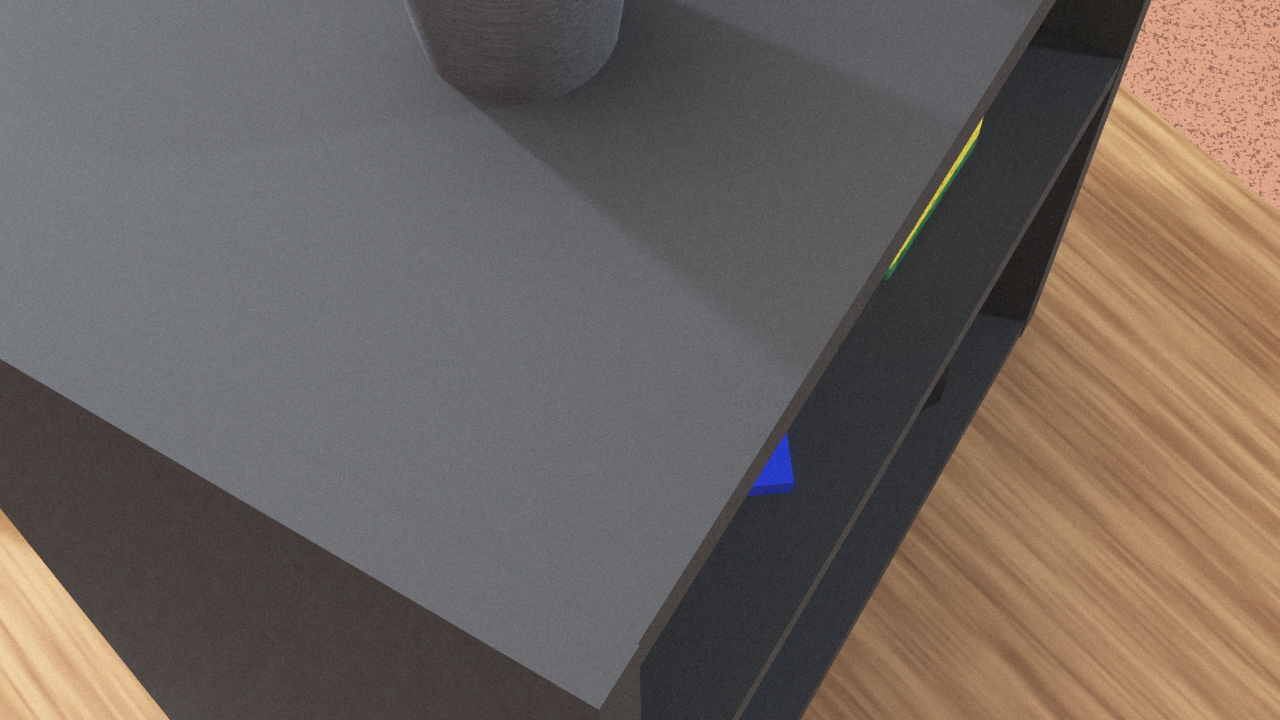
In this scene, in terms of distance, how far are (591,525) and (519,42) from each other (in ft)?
0.34

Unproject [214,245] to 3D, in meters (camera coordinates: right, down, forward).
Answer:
(-0.090, -0.024, 0.376)

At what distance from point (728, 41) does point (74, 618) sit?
470mm

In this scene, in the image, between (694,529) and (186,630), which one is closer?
(694,529)

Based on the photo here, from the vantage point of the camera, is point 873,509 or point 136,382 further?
point 873,509

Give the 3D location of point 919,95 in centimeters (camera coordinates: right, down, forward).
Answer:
(6.2, -5.9, 39.4)

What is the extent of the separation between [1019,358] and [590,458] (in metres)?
0.49

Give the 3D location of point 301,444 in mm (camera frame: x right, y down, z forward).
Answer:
(-68, 17, 353)

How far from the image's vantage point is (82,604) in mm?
571

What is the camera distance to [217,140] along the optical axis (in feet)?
1.28

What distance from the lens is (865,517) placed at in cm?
75.3

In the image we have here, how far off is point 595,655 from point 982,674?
0.44m

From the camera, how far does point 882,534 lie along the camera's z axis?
749 mm

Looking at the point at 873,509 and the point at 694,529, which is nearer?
the point at 694,529

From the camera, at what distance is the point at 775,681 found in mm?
719

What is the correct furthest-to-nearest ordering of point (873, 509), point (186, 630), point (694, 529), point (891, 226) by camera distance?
point (873, 509) → point (186, 630) → point (891, 226) → point (694, 529)

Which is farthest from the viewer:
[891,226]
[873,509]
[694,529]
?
[873,509]

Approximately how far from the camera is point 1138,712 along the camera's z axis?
0.73m

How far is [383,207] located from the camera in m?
0.38

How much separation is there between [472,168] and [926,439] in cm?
42.5

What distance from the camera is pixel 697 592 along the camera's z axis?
0.54 meters

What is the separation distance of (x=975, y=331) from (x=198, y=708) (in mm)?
378

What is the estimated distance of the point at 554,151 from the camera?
0.39 m
